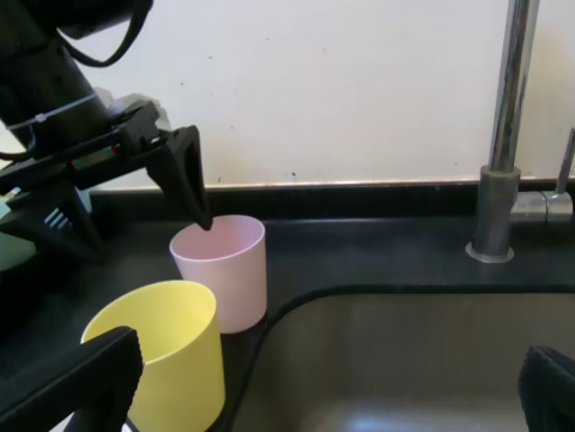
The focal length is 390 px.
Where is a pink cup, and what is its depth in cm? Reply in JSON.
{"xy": [234, 262], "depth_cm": 29.8}
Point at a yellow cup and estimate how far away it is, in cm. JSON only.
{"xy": [165, 310], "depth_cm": 26.1}
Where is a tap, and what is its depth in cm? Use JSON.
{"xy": [506, 205], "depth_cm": 37.2}
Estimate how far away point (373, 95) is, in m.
0.45
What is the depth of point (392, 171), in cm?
48.4
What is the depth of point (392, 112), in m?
0.45
